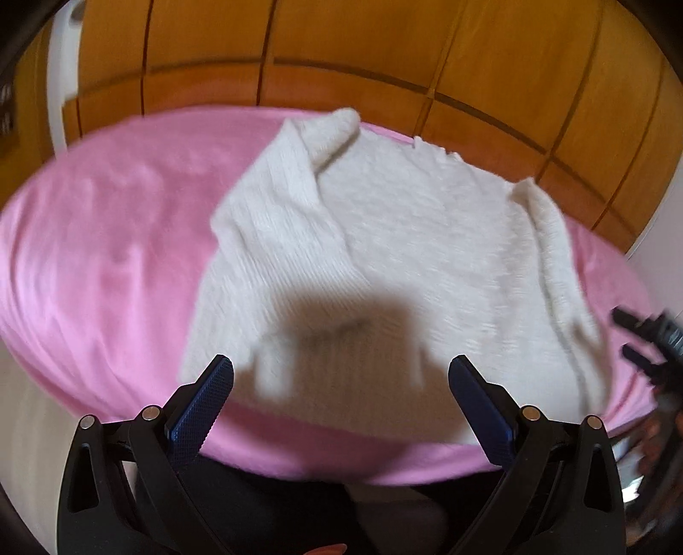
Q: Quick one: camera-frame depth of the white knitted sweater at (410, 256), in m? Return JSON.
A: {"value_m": 0.226}
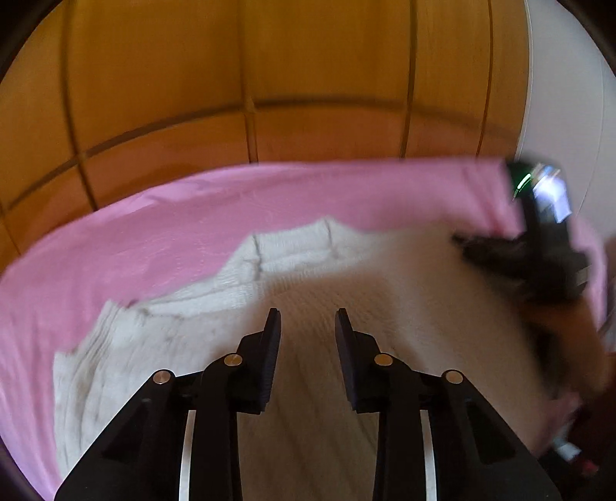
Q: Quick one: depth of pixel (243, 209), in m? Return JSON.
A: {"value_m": 0.325}
